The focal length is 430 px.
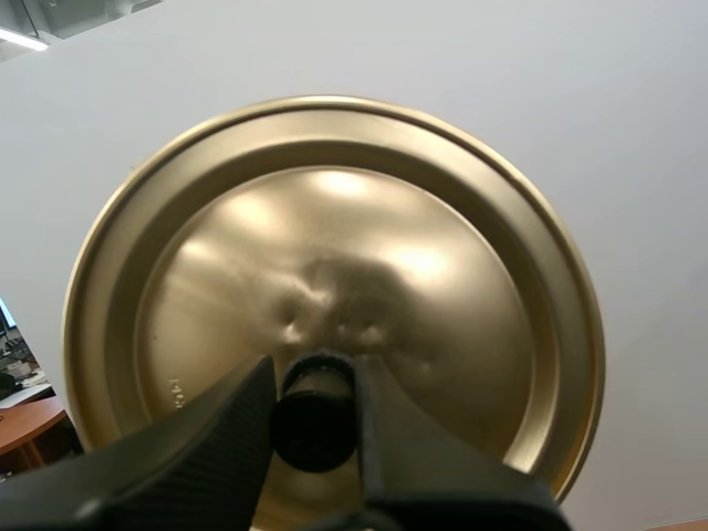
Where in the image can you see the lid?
(443, 254)

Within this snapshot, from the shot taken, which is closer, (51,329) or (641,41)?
(641,41)

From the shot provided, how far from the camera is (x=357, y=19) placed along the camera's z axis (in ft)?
1.44

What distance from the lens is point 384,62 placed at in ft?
1.47

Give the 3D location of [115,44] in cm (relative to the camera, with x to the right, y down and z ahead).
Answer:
(-26.0, -23.2, 44.9)

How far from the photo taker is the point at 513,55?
17.33 inches

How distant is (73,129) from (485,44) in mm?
454

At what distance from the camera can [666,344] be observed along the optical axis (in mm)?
503

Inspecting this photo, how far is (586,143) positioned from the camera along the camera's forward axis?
456mm

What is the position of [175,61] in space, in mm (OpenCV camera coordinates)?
(-198, -215, 452)

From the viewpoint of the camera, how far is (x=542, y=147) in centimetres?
45.8

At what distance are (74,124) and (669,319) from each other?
71.1 centimetres

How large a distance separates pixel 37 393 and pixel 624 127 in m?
2.59

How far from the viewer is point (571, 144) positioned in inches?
17.98

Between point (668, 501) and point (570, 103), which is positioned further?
point (668, 501)

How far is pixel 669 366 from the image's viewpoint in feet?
1.67

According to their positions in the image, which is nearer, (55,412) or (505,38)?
(505,38)

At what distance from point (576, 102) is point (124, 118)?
486 millimetres
